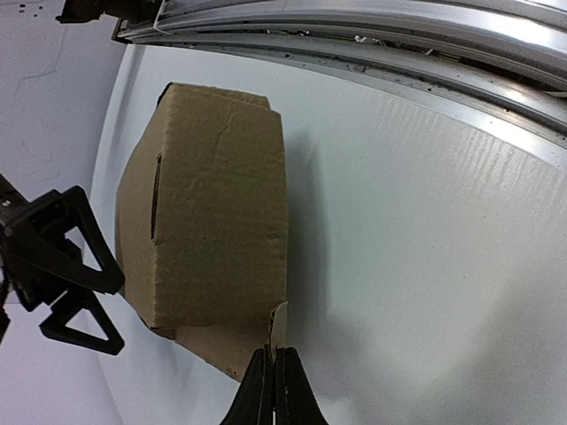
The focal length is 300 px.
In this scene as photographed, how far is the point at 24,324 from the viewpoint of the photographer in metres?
0.588

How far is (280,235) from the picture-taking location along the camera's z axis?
0.125 metres

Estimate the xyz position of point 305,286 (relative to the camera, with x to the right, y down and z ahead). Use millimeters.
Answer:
(16, 41, 154)

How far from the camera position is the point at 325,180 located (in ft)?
0.488

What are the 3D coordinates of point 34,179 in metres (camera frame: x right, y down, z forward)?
(-0.567, -0.066, 0.555)

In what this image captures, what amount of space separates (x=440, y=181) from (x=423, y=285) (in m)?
0.042

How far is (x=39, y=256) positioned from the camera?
0.466 feet

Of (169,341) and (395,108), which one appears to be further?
(169,341)

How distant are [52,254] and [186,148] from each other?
11.9 centimetres

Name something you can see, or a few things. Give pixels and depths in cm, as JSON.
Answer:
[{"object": "box", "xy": [213, 221], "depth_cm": 11.1}]

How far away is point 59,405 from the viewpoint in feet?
1.503

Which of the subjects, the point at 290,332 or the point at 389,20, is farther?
the point at 290,332

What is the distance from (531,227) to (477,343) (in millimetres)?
48

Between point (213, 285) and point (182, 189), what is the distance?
0.037 m

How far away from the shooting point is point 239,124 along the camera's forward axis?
12.0 centimetres

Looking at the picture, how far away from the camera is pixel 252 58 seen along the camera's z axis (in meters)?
0.199

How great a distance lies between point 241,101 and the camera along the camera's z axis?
121mm
